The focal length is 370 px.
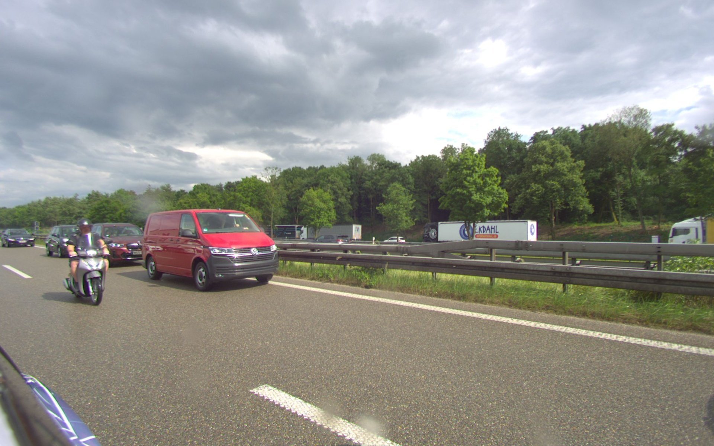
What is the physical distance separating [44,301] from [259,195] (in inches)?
2356

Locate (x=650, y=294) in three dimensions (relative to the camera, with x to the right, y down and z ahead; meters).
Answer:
(4.75, 1.13, 5.90)

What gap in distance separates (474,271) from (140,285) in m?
8.19

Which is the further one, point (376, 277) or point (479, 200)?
point (479, 200)

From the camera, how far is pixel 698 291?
516cm

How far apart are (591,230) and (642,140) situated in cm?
1365

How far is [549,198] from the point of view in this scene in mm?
47853

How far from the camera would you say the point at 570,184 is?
4691 centimetres

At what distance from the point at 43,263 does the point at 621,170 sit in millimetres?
67095

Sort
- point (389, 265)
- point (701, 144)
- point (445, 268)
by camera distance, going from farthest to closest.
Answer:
point (701, 144) > point (389, 265) > point (445, 268)

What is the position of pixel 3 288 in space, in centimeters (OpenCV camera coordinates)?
(-892, 166, 950)

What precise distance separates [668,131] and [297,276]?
2273 inches

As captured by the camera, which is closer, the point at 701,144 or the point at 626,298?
the point at 626,298

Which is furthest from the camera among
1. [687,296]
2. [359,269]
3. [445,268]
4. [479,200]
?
[479,200]

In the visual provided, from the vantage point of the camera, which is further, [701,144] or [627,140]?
[627,140]

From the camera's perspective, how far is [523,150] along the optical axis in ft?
217

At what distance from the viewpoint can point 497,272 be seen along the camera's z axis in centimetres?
707

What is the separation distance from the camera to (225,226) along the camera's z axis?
396 inches

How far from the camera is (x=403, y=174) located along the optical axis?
74598 mm

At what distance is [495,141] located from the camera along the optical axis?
67444 millimetres

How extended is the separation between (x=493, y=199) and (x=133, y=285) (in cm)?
3407

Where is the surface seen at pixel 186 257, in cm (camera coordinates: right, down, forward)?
(-398, 83, 895)

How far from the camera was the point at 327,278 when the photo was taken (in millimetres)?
9810
